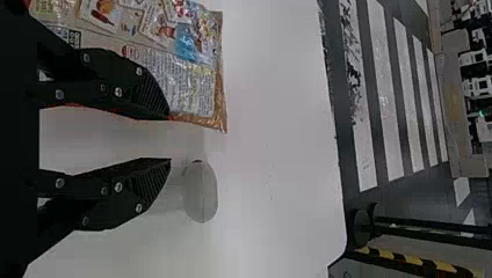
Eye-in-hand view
Query: Need depth of the bag @ (192, 87) from the camera.
(A) 550 mm (B) 289 mm
Result: B
Query: Let me know the length of the scanner @ (201, 191).
(A) 36 mm (B) 65 mm
Result: B
Query: Judging from the image, how far is the bag @ (192, 87) from the scanner @ (201, 191)?
(A) 41 mm (B) 70 mm (C) 202 mm (D) 119 mm
Result: D
